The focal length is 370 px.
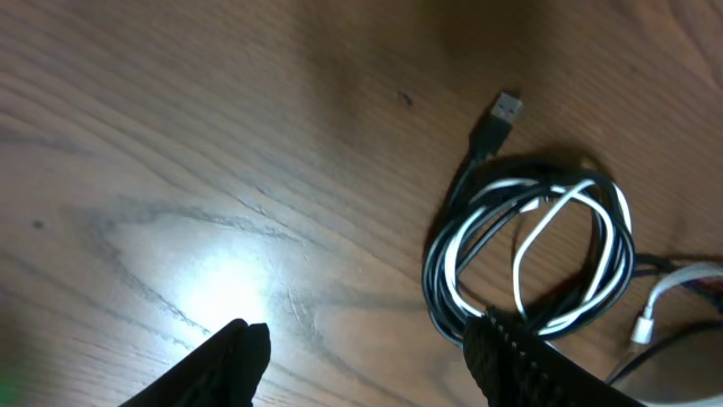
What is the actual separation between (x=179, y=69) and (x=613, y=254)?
0.255 meters

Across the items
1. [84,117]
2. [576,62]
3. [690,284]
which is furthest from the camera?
[690,284]

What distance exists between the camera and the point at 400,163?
19.2cm

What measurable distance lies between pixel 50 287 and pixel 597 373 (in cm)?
33.9

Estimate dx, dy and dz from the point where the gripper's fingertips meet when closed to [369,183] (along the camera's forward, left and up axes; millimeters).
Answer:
(98, -4, 45)

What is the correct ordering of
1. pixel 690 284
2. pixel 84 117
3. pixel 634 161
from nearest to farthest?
pixel 84 117 < pixel 634 161 < pixel 690 284

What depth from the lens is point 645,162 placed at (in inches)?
8.39

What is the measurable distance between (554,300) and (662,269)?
0.077m

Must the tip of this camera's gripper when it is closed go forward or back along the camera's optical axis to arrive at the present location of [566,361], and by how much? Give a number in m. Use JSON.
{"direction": "back", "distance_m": 0.030}

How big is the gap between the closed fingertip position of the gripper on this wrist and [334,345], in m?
0.133

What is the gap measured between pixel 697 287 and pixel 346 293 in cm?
23.9

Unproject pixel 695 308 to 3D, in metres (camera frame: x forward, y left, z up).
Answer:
(0.251, -0.228, -0.072)

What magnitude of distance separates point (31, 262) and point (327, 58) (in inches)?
6.97

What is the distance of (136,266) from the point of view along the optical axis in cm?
18.7

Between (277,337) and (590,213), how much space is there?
0.198 meters

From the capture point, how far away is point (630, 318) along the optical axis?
24.5cm

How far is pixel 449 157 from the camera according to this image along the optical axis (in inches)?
7.68

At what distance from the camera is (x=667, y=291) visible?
243mm

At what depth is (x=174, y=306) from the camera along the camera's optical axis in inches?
7.73

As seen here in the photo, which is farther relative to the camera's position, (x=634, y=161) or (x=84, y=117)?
(x=634, y=161)

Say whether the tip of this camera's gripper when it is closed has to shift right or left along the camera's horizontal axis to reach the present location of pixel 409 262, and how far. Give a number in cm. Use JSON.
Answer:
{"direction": "right", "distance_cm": 2.6}

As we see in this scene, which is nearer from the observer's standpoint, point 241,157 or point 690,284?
point 241,157

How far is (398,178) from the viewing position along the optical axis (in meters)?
0.194

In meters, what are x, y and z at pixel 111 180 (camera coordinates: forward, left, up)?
(0.174, 0.122, 0.012)

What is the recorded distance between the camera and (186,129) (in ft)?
0.566

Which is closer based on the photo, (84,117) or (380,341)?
(84,117)

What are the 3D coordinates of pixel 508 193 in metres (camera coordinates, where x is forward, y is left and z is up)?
(0.198, -0.078, 0.006)
